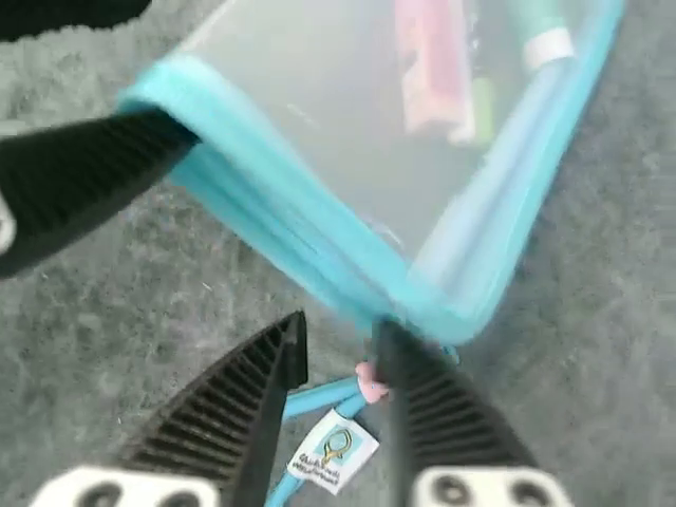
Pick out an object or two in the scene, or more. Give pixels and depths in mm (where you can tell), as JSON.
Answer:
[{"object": "white tag", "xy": [333, 453], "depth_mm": 200}, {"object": "pouch", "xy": [338, 117]}]

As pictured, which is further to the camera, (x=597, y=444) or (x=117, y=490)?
(x=597, y=444)

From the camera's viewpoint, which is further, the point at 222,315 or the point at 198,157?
the point at 222,315

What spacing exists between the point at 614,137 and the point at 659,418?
0.437 ft

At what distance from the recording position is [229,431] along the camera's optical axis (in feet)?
0.293

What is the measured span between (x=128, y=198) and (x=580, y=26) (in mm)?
209

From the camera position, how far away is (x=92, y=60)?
0.680 feet

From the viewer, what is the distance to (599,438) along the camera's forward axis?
0.213 m

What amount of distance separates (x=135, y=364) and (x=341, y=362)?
0.278ft

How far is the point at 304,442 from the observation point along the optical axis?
0.199 metres

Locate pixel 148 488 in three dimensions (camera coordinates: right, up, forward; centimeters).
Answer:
(-3.0, -3.5, 7.1)

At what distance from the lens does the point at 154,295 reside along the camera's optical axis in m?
0.200

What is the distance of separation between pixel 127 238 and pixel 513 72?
7.18 inches

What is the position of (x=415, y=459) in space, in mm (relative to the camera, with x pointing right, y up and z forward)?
(12, -36, 83)

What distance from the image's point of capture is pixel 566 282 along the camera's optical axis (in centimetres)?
21.9

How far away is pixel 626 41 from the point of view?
0.243 meters

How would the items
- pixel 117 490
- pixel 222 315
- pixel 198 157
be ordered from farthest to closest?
pixel 222 315, pixel 198 157, pixel 117 490

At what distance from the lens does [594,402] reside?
0.214 metres
